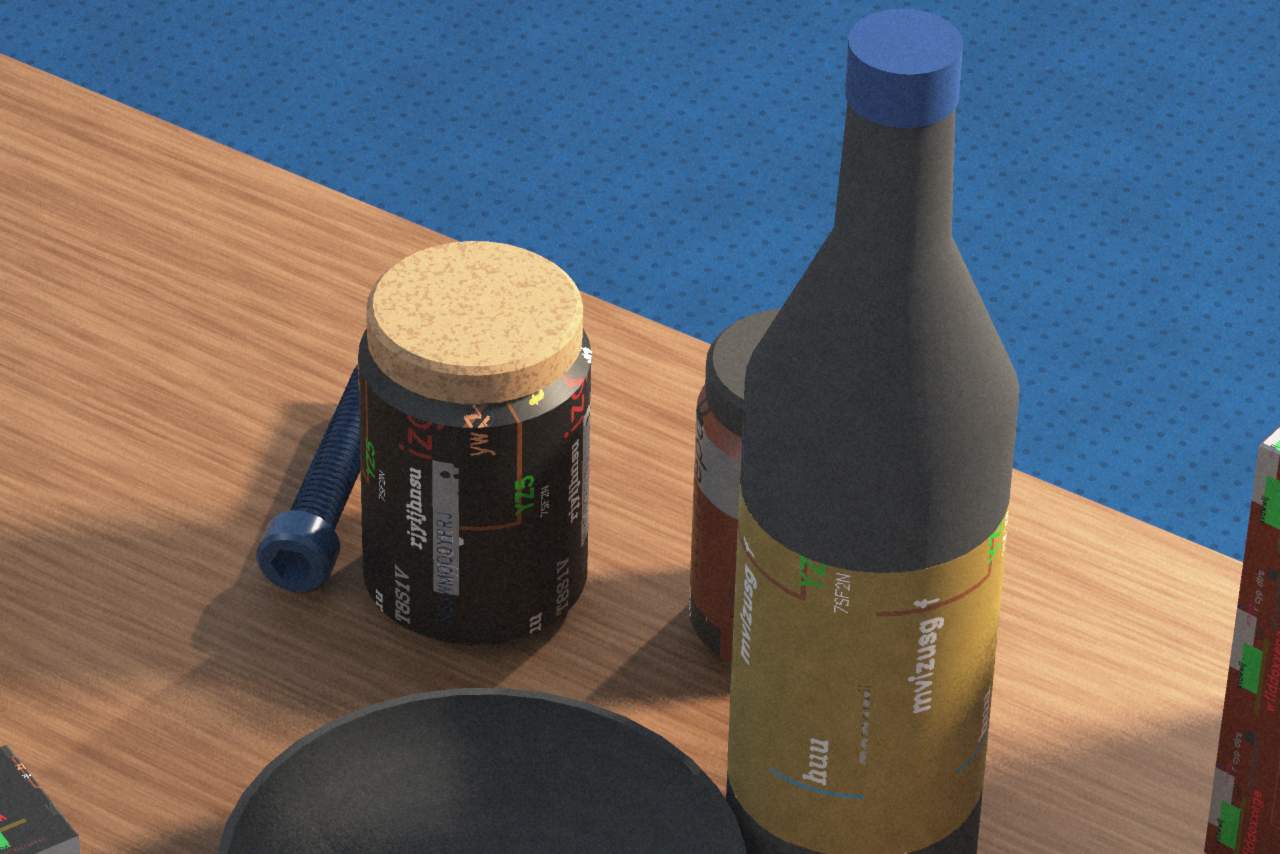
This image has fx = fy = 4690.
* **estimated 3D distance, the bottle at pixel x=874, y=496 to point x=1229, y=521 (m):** 1.72
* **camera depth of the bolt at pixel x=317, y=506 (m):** 1.51
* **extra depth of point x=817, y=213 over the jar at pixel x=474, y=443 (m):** 1.78
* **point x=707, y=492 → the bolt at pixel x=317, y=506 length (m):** 0.14
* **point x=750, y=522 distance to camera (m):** 1.31
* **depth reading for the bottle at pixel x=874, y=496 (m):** 1.27
